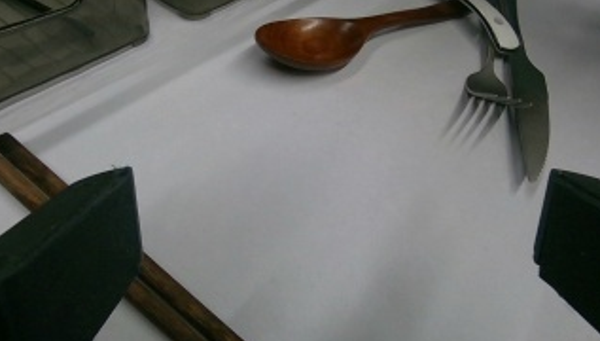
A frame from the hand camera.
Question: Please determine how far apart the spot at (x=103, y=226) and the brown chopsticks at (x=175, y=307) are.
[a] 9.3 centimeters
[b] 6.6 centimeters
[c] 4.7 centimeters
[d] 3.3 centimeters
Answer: b

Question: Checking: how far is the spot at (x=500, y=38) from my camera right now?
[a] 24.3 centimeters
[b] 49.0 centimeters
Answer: a

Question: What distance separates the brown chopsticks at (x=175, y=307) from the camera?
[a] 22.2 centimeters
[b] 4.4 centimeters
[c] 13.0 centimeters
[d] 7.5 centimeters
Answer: c

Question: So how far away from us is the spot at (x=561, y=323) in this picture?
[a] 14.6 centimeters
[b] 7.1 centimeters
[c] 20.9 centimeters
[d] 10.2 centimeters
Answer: a

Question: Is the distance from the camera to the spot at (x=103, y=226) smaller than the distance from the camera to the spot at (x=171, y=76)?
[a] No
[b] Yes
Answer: b

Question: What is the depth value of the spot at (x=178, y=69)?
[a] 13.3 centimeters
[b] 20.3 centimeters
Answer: b

